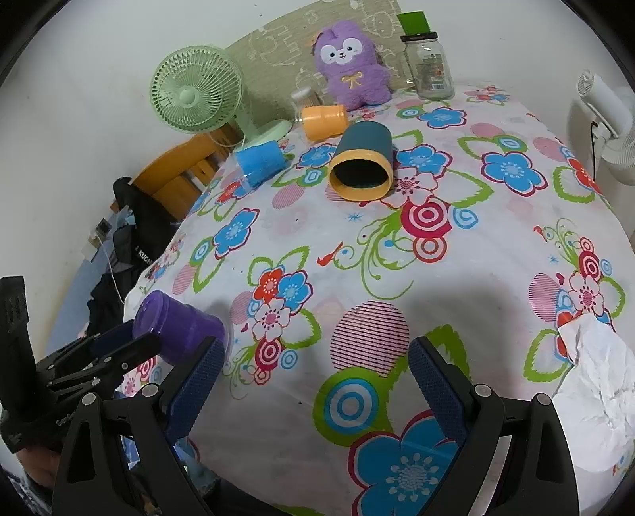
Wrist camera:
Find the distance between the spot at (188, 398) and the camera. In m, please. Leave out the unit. 0.074
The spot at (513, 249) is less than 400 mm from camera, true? Yes
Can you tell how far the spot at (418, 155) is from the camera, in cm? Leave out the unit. 26.2
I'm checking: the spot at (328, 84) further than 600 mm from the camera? No
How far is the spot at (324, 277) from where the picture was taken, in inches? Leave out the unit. 8.6
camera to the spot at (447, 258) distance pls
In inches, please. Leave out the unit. 6.9
